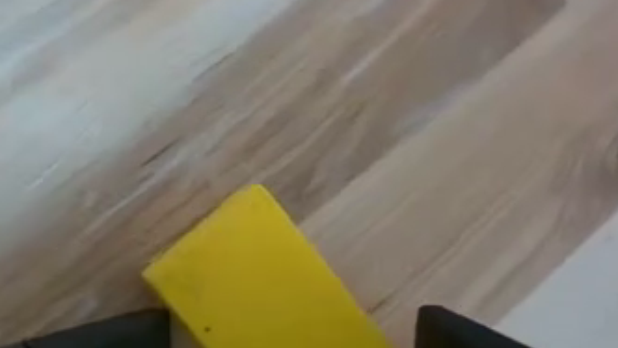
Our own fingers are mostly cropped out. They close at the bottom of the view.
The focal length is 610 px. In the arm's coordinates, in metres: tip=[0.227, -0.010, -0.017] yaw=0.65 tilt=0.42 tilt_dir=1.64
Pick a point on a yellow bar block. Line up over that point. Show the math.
Yellow bar block: pixel (261, 300)
Where the gripper would land: (283, 336)
Offset right in the picture ≈ -0.007 m
Offset up in the picture ≈ 0.008 m
Picture right, in the arm's axes = (cos(yaw), sin(yaw)) = (cos(0.65), sin(0.65)) = (0.796, 0.605)
Picture up, in the arm's axes = (-sin(yaw), cos(yaw)) = (-0.605, 0.796)
Move = offset right × picture right + offset up × picture up = -0.007 × (0.796, 0.605) + 0.008 × (-0.605, 0.796) = (-0.010, 0.002) m
New position = tip + move = (0.227, -0.010) + (-0.010, 0.002) = (0.217, -0.008) m
Distance to move = √((-0.010)² + 0.002²) = 0.010 m
Already lined up (within 0.02 m)? 0.010 < 0.02, so yes
